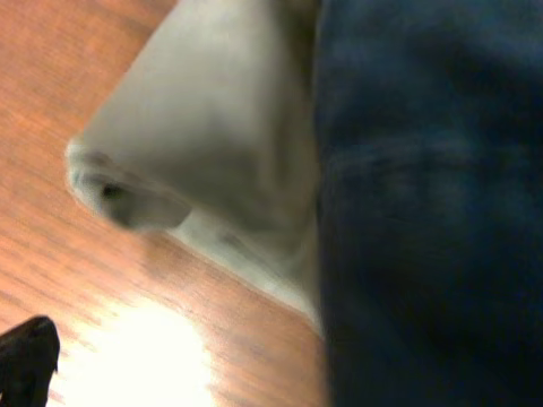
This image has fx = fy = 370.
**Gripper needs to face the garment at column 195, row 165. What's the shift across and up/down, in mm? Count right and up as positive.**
[-12, 28]

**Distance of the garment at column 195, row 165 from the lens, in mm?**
127

